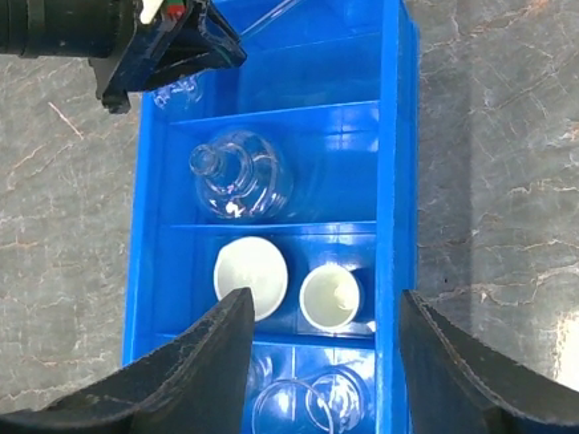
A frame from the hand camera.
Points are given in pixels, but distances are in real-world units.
Straight-line distance, pixel (348, 40) to pixel (371, 28): 24 millimeters.
Straight-line distance, pixel (437, 153) to pixel (440, 386): 318 millimeters.
Straight-line distance, pixel (458, 201) to pixel (345, 90): 129 millimeters.
